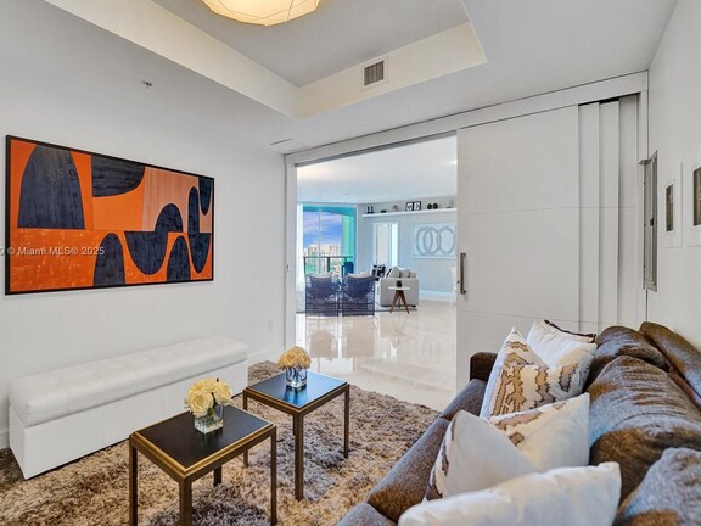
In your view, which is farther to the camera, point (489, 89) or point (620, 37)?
point (489, 89)

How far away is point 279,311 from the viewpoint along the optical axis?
4.25 meters

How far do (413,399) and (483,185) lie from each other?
1948mm

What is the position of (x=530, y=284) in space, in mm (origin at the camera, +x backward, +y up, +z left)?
(-2698, -158, -1382)

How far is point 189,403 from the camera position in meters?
1.53

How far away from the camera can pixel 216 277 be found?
3.44 meters

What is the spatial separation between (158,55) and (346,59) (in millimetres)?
1284

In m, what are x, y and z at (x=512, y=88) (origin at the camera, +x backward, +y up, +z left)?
(-2.50, 1.28, -1.18)

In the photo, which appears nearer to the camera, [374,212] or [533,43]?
[533,43]

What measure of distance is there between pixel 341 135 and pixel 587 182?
2.18m

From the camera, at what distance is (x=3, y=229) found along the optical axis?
2.09 m

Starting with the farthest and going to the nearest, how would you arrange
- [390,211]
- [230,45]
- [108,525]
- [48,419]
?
[390,211] → [230,45] → [48,419] → [108,525]

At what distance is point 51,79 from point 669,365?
379cm

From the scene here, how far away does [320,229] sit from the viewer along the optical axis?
1105 cm

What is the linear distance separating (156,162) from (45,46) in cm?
108

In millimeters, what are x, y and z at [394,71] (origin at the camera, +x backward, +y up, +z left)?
(-2460, 1405, -320)

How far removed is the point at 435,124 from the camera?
3083 millimetres

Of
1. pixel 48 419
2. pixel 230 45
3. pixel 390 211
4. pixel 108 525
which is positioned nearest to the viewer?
pixel 108 525

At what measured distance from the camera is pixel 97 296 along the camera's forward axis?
2564 millimetres

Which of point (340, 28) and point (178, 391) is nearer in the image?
point (340, 28)

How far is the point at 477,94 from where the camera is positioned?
8.48 ft

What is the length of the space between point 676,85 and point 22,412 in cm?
379

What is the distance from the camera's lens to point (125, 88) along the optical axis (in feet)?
7.97
